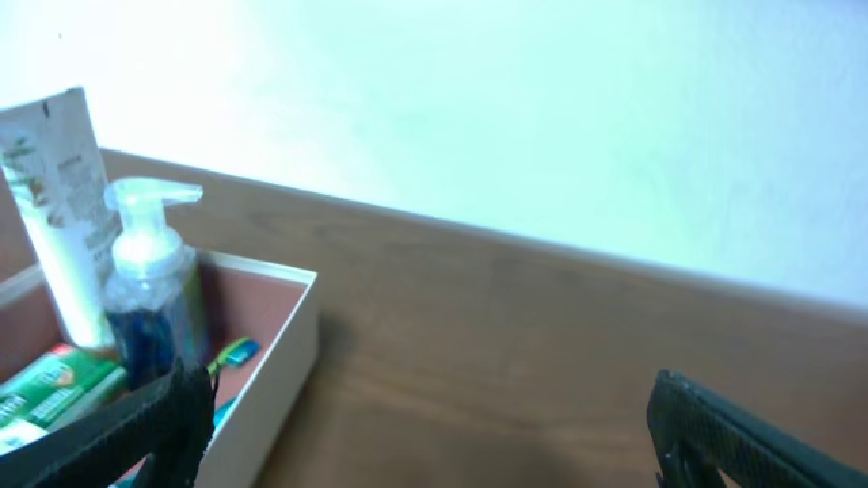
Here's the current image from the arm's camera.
Q: fingertips to the bottle at (152, 292) under 20 in? Reply YES or NO.
A: YES
Q: Is the green packet at (71, 380) left or right of the robot hand?
A: left
Q: Are my finger tips less than 20 in off from the white cap at (149, 244)? Reply YES or NO.
A: YES
Q: If I'm looking through this camera, how far away is the green packet at (71, 380)? Give it in inches.
A: 12.0
